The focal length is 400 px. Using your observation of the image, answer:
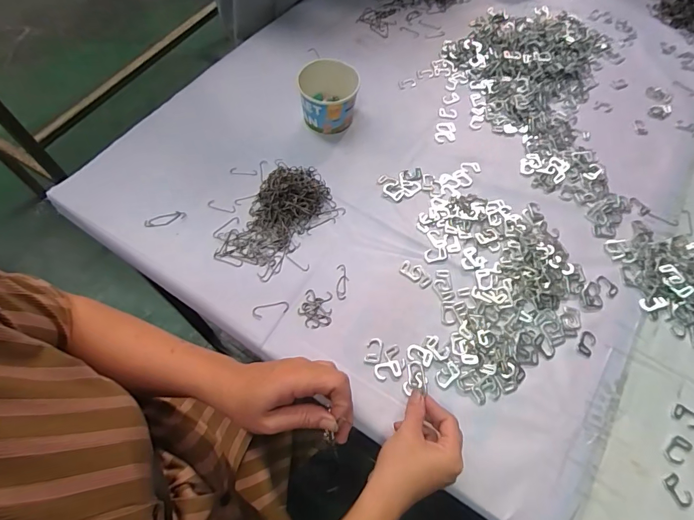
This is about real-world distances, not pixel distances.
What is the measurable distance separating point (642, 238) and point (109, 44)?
2.363 metres

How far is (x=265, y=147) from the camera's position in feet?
2.068

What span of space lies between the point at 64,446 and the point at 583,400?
0.505 meters

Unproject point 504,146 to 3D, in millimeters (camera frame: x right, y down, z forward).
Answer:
(257, -186, 648)

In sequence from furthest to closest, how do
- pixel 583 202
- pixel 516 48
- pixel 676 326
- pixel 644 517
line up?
1. pixel 516 48
2. pixel 583 202
3. pixel 676 326
4. pixel 644 517

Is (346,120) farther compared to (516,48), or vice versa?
(516,48)

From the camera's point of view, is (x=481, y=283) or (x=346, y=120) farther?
(x=346, y=120)

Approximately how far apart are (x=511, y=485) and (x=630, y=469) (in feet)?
0.442

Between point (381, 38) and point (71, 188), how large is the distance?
0.600 metres

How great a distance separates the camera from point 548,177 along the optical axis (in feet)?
2.012

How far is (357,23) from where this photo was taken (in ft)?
2.551

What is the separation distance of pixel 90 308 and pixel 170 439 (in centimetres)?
15.3

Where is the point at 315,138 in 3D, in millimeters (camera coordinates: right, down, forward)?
(-51, -195, 639)

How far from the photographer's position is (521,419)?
45.2cm

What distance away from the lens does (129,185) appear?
0.595m

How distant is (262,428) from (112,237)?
367 mm

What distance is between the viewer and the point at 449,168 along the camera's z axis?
2.022 ft

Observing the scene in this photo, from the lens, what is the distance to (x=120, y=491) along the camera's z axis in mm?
270

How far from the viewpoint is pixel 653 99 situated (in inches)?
27.74

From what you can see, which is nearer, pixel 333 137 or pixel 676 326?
pixel 676 326

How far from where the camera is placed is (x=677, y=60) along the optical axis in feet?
2.478

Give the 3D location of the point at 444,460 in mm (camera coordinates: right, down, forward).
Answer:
(90, 185, 367)

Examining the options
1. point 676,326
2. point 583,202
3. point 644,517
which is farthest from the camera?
point 583,202
